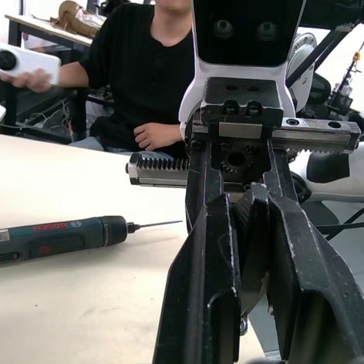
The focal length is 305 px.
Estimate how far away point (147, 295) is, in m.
0.341
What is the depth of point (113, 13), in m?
0.941
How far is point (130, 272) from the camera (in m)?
0.362
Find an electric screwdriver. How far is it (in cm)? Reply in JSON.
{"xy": [45, 239], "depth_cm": 32.9}
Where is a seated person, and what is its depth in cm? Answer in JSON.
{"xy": [130, 62], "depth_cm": 93.5}
